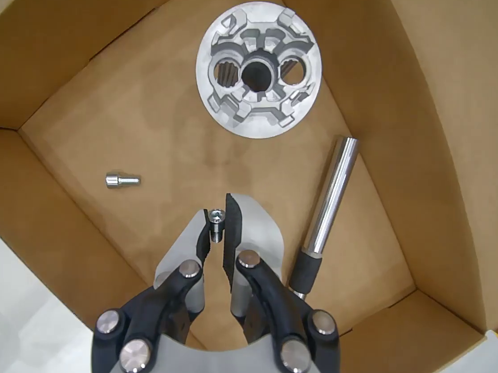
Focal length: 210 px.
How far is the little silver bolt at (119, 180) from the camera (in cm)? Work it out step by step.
Real size: about 2.6 cm
Endpoints: (105, 180), (140, 180)
Size in pixels = 140 - 105 = 35 px
Distance from the camera = focal length * real size / size in pixels = 210 * 2.6 / 35 = 15.6 cm
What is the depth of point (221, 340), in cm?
20.0
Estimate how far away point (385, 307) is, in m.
0.196
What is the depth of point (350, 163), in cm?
15.3
